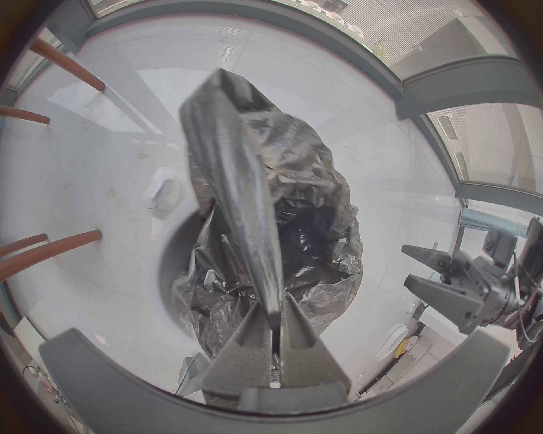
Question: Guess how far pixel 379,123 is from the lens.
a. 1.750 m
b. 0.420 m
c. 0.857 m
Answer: b.

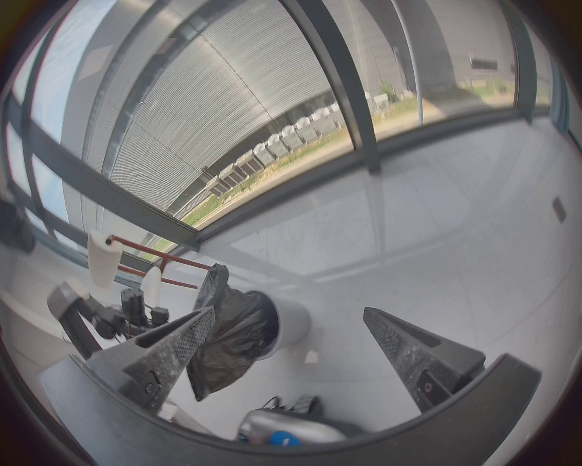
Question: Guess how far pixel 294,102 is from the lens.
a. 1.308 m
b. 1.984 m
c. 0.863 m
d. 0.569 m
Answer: d.

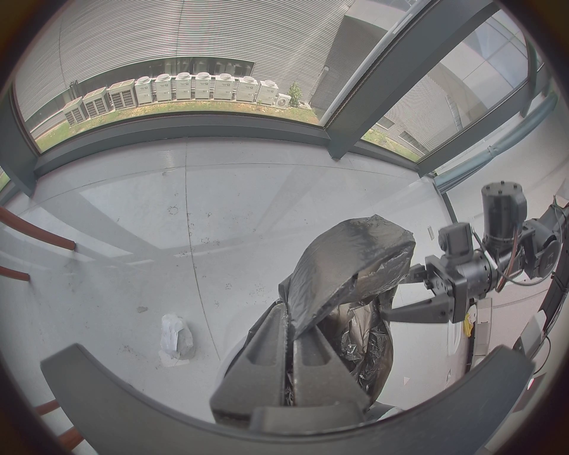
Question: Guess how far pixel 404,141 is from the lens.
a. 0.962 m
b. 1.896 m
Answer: a.

